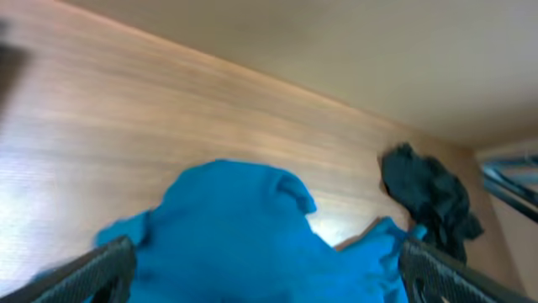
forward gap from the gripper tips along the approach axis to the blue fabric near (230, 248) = 20 cm
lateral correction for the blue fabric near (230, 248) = Left
